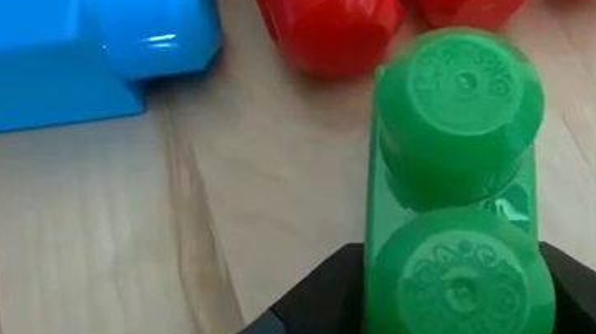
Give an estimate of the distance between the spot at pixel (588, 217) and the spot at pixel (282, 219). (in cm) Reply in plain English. Best guess: 6.6 cm.
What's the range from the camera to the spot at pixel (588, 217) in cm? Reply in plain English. It's about 10.6 cm away.
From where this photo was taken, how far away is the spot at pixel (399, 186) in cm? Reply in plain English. 9.2 cm from the camera.
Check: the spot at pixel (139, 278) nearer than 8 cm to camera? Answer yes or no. no
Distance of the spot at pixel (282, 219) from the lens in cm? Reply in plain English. It's roughly 11.9 cm from the lens.
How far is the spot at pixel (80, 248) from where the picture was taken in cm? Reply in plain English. Roughly 12.6 cm.
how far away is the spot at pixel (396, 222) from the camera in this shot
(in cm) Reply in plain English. Depth: 9.2 cm.
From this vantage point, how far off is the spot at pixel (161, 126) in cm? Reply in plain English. About 13.3 cm.
